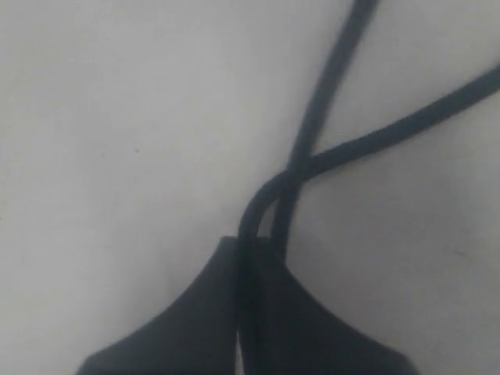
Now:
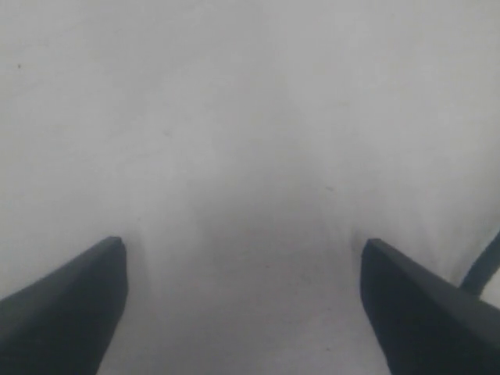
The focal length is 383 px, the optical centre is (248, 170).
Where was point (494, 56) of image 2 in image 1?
out of view
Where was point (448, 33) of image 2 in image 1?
out of view
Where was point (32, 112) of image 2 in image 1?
[149, 189]
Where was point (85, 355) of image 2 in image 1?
on the gripper
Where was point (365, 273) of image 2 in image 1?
on the gripper
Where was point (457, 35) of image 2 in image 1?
out of view
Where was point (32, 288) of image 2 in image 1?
on the gripper
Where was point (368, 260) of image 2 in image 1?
on the gripper
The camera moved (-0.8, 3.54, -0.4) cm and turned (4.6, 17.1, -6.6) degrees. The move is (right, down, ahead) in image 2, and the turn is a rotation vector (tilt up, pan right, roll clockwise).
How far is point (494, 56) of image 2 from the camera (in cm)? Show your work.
Same point in image 1: out of view, so can't triangulate
Depth ≈ 14.9 cm
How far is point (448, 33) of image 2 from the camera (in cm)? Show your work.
Same point in image 1: out of view, so can't triangulate
Depth ≈ 15.0 cm
